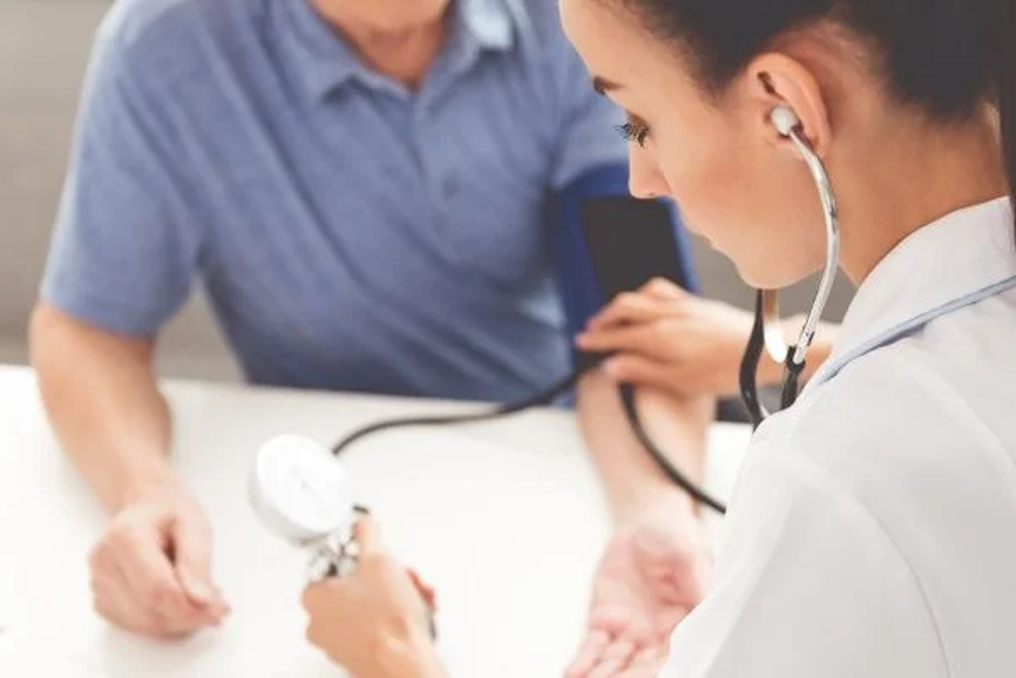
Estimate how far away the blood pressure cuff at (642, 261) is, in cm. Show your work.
Opposite edges: (625, 164), (569, 340)
Actual size: about 13.9 cm
Size in the image = sqrt((625 - 569)^2 + (340 - 164)^2) = 185 px
Focal length: about 1420 px
Distance from the camera = focal length * actual size / size in the image = 1420 * 13.9 / 185 = 106.7 cm
